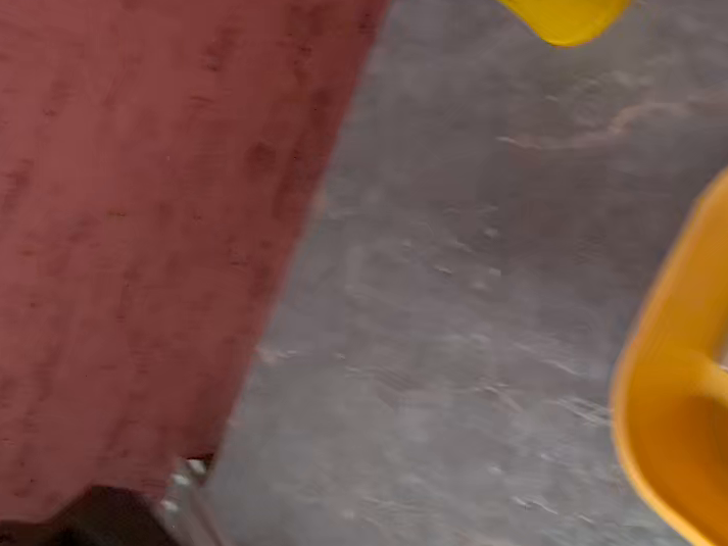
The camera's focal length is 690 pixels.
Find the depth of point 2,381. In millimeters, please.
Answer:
658 millimeters
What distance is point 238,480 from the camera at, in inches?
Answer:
26.8 inches
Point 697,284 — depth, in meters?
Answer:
0.306 meters
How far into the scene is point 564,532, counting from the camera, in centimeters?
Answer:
38.9 centimeters
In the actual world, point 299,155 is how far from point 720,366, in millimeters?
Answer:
505 millimeters
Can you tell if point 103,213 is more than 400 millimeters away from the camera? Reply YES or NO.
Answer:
YES
